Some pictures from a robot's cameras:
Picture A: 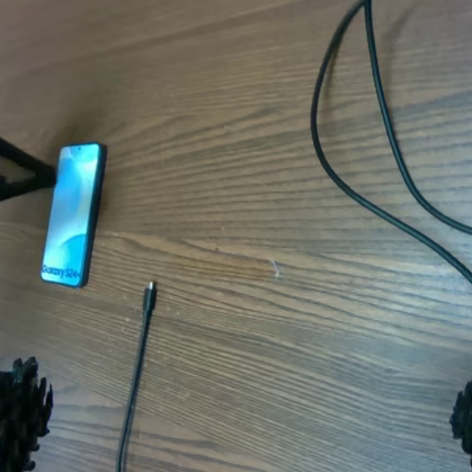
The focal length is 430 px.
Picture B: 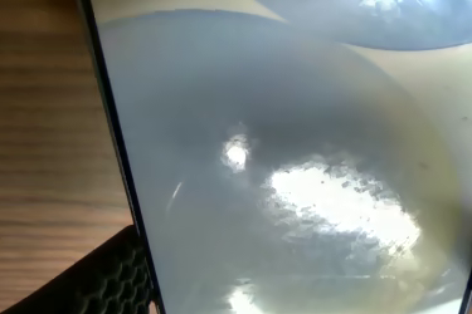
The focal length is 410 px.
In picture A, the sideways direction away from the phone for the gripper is right.
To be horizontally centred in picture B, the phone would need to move left.
